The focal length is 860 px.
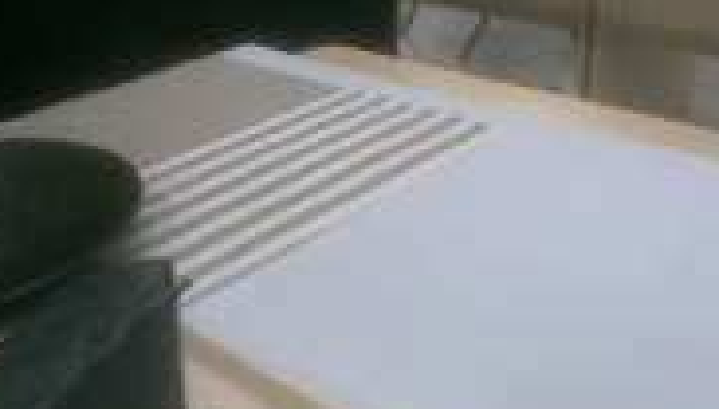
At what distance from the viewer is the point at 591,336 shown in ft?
1.178

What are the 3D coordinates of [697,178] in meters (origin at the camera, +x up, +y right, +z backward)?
(0.015, 0.199, -0.490)

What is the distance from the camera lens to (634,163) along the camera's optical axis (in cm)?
51.1

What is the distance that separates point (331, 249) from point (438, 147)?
137 mm

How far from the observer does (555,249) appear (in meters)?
0.424

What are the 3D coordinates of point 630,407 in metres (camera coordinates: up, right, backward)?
(-0.078, 0.105, -0.319)

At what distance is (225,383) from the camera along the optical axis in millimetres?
339

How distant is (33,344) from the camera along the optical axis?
0.077 meters

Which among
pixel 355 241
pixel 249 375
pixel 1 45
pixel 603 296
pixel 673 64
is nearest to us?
pixel 249 375

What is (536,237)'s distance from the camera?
0.436m

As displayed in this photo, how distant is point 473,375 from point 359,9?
0.678 metres

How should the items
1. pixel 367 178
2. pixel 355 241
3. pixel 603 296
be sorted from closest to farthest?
pixel 603 296
pixel 355 241
pixel 367 178

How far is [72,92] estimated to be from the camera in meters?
0.740

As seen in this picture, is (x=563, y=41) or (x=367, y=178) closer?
(x=367, y=178)

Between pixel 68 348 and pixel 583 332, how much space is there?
316mm

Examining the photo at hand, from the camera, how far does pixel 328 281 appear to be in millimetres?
409

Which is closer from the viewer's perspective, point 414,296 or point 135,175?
point 414,296

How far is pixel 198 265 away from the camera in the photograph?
0.426m

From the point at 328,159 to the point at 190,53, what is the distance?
334 mm

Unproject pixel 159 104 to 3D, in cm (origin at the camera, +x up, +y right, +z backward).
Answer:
(7.1, -14.1, -62.5)

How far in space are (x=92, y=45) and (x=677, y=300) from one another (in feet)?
1.788

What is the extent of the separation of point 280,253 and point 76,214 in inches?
4.24

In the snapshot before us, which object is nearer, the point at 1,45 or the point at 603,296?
the point at 603,296
